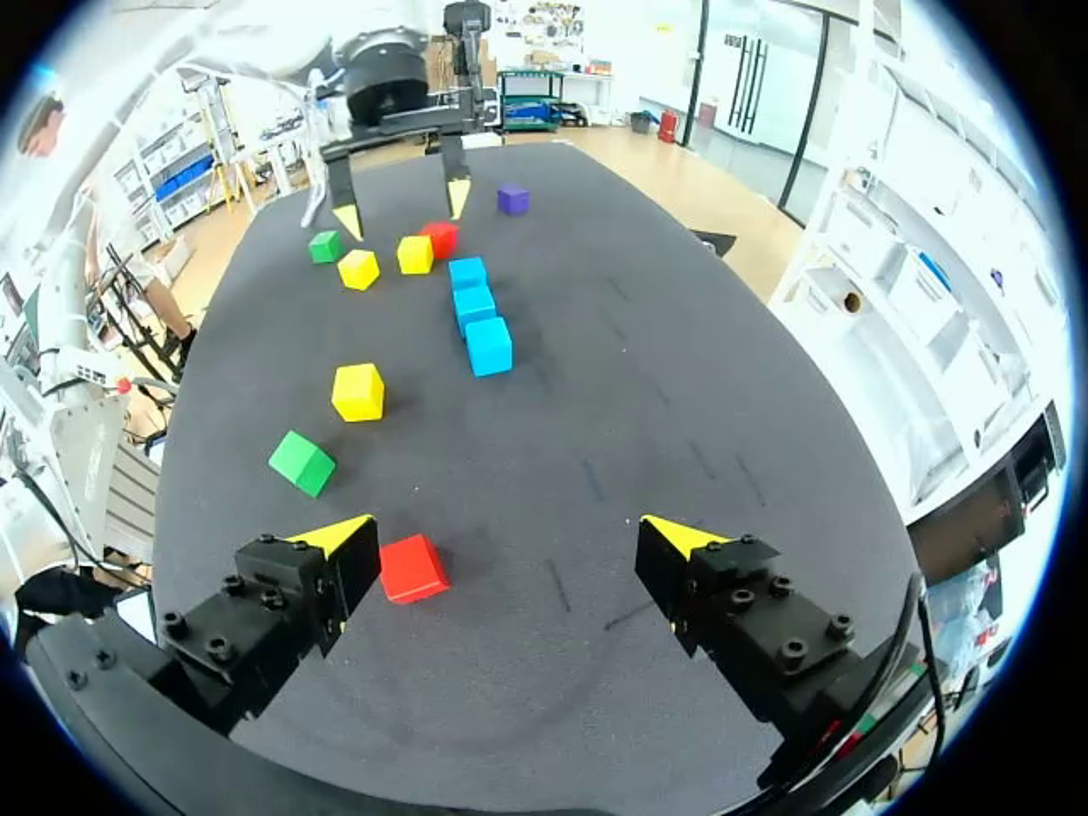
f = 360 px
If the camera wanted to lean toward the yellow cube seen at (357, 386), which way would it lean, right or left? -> left
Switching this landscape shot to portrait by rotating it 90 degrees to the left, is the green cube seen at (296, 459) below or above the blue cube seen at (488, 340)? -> below
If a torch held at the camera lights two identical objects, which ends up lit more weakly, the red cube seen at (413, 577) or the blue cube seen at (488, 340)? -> the blue cube
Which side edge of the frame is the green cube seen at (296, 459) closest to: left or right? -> left
